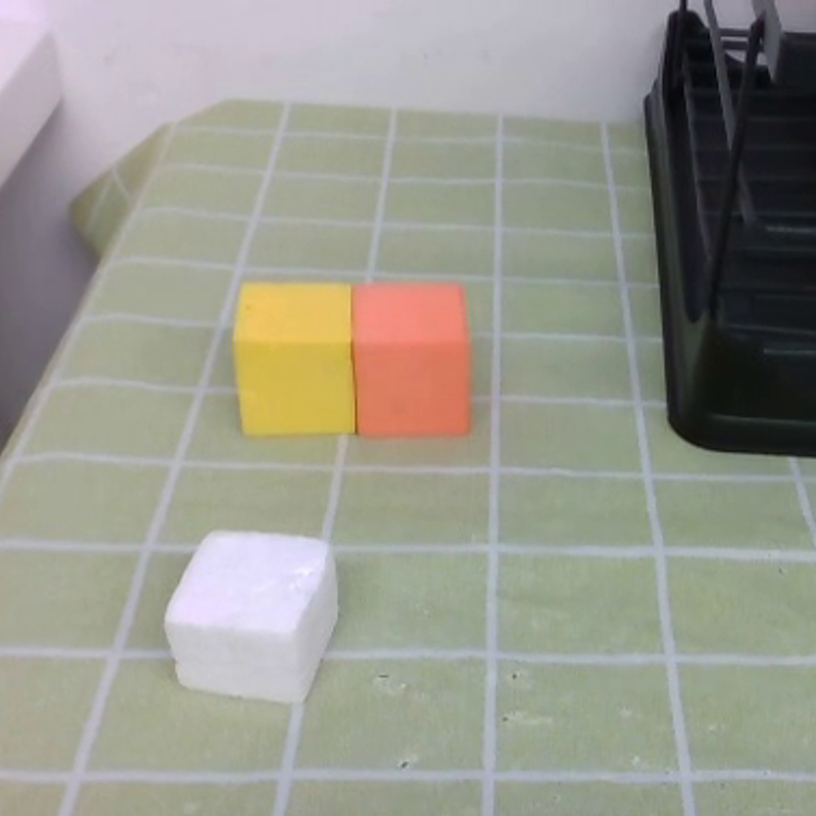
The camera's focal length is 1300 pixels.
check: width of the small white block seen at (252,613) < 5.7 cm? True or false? True
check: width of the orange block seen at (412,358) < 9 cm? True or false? True
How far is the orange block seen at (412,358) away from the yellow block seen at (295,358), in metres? 0.037
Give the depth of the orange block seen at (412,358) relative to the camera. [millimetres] 420
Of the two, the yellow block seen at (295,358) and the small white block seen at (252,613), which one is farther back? yellow block
